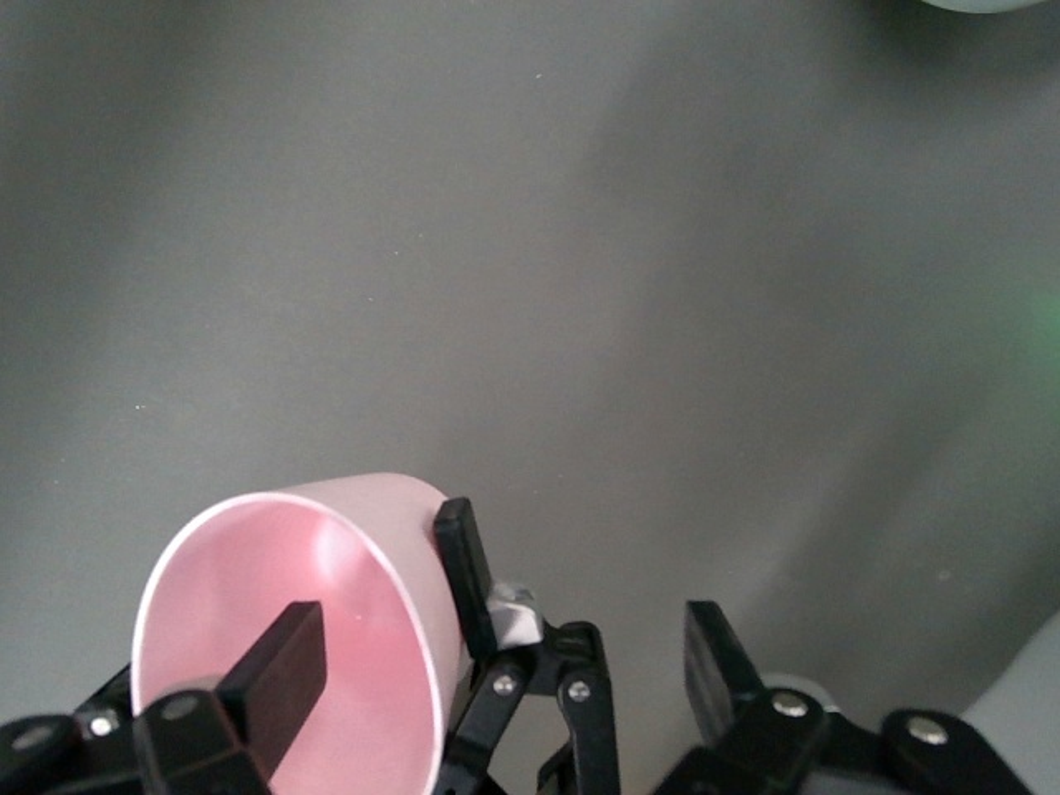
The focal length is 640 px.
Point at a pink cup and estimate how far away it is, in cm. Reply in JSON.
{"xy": [240, 567], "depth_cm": 19.0}
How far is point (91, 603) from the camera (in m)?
0.576
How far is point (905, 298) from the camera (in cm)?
54.4
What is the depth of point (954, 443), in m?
0.602
